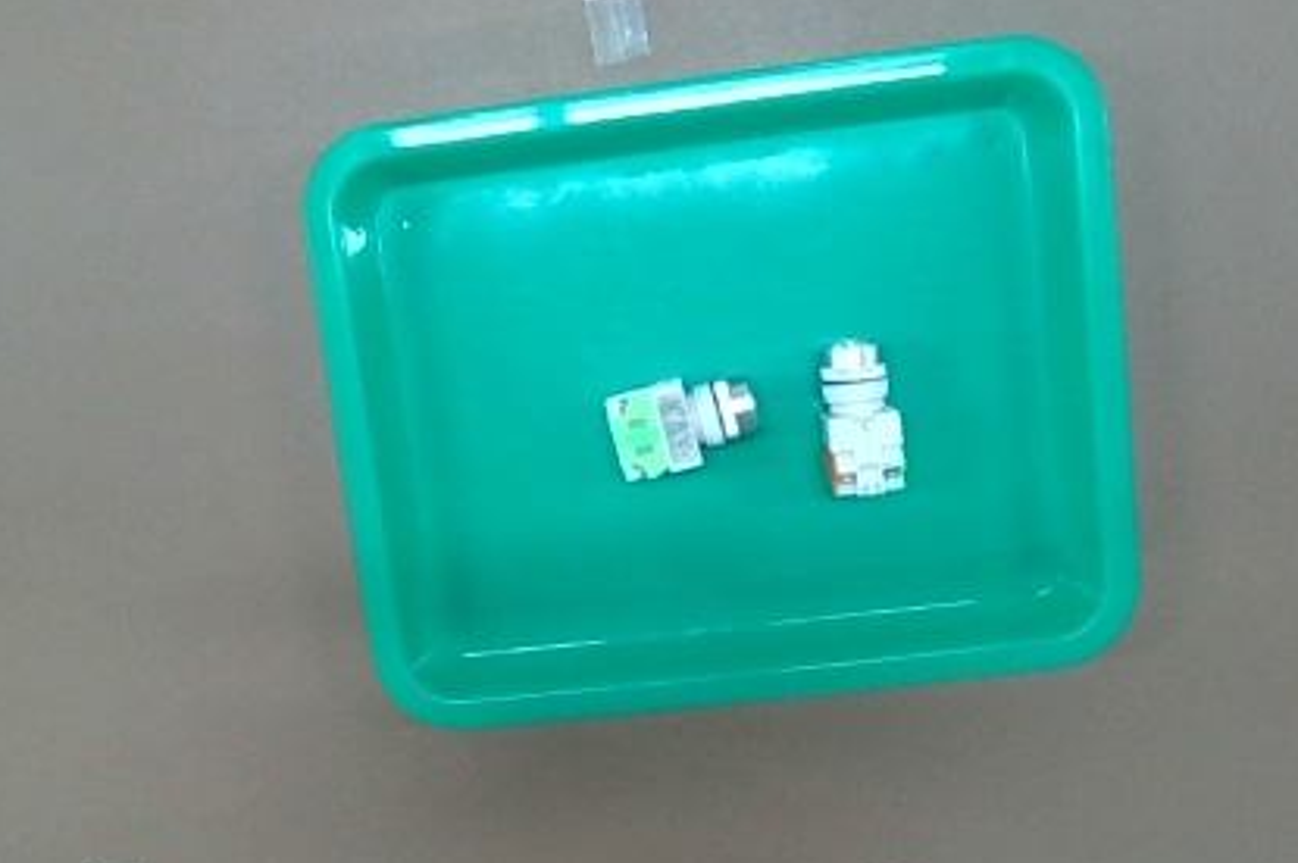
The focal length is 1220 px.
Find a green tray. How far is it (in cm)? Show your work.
Location: (530, 261)
Opposite edges: (340, 440), (1122, 340)
Apparent span = √((1122 - 340)² + (440 - 340)²) = 788 px
True span ≈ 33.0 cm
Distance = focal length × true span / apparent span = 1220 × 33.0 / 788 = 51.1 cm
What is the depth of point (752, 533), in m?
0.548
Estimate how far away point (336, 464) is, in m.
0.558
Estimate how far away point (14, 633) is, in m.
0.583
